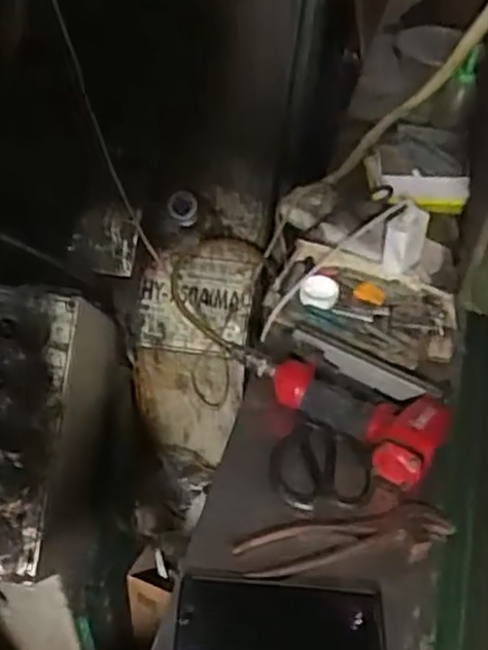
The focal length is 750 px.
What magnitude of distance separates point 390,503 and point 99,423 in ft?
2.197

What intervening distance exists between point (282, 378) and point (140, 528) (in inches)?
22.06

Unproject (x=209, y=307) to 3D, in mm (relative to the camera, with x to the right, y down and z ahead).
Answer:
(-57, -28, 1239)

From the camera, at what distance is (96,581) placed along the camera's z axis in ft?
3.570

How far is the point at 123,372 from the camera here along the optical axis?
3.952 feet

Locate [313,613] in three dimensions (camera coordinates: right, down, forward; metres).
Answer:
(0.056, 0.231, 0.588)

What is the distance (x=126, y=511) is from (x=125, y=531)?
32mm

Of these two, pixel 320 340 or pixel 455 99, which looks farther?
pixel 455 99

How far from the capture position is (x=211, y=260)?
124.7 cm

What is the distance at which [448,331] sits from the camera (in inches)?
35.62

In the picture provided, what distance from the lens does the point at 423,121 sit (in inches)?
65.48

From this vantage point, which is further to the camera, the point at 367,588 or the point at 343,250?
the point at 343,250

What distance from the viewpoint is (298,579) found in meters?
0.613

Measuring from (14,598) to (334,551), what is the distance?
0.553 m

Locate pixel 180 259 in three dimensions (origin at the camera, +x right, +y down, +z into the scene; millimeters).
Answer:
(-107, -108, 1275)

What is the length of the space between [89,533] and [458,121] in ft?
3.484

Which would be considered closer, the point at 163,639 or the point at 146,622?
the point at 163,639

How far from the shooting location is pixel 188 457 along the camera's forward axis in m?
1.337

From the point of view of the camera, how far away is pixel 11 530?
2.789ft

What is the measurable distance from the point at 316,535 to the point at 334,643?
10.4 cm

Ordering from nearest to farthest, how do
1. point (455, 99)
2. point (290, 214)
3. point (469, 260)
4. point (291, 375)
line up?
point (291, 375)
point (469, 260)
point (290, 214)
point (455, 99)

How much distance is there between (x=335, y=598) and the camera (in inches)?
23.53

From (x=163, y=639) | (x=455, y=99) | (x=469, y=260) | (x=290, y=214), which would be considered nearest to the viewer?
(x=163, y=639)
